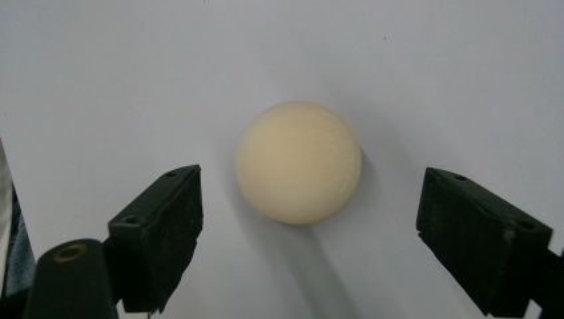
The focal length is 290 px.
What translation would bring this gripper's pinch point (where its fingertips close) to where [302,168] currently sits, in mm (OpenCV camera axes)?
(2, -2, 30)

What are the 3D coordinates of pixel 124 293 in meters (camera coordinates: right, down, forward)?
(-0.035, 0.030, 0.065)

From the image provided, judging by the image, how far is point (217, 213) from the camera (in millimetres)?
170

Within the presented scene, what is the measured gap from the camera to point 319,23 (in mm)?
209

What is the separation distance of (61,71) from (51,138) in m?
0.051

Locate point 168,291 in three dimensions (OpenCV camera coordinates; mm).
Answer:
(-28, 32, 70)

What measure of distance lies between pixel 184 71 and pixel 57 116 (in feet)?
0.291

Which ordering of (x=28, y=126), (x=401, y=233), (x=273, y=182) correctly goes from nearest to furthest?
(x=273, y=182), (x=401, y=233), (x=28, y=126)

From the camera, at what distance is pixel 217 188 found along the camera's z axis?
17.5 cm

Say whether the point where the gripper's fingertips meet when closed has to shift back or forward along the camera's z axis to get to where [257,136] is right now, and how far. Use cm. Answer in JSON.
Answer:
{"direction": "forward", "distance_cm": 3.8}

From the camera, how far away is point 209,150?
18.2 cm

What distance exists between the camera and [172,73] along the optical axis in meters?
0.199

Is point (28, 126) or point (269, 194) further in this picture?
point (28, 126)

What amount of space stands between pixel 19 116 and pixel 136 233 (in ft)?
0.657

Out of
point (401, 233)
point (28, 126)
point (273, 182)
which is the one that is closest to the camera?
point (273, 182)

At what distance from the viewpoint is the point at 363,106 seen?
7.42 inches

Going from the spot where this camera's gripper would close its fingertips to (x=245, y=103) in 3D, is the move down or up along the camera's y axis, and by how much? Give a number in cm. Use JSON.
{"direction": "up", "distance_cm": 4.4}

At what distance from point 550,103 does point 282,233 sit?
19.2cm

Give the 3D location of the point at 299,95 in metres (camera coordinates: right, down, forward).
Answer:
(0.012, -0.043, 0.192)

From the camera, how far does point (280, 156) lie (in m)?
0.145

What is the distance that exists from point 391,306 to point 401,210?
0.052 m

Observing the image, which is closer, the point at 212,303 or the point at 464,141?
the point at 212,303

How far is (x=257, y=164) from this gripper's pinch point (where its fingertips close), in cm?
4.1

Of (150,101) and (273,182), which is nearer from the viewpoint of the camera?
(273,182)

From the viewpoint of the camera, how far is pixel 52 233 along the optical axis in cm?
16.9

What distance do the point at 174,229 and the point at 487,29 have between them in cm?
24.4

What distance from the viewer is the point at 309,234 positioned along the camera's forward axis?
16.6cm
